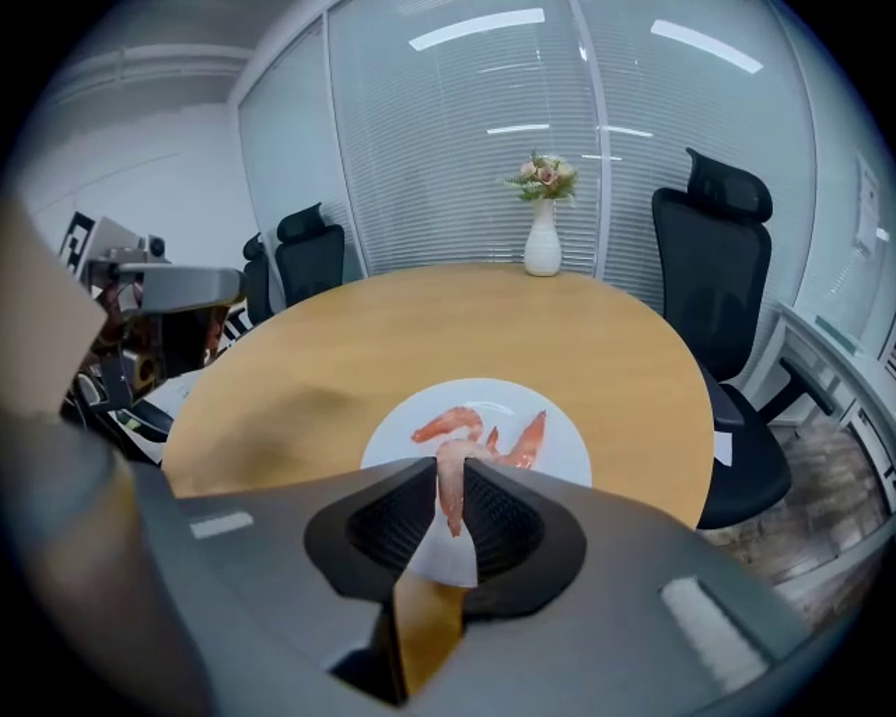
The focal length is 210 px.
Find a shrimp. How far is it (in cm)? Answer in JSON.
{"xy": [458, 416], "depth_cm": 16.5}
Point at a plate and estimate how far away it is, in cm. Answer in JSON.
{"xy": [506, 404], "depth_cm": 16.8}
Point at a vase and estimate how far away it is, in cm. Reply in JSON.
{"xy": [542, 255], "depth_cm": 50.3}
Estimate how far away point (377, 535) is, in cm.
6.1
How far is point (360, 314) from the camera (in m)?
0.43
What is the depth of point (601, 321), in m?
0.29
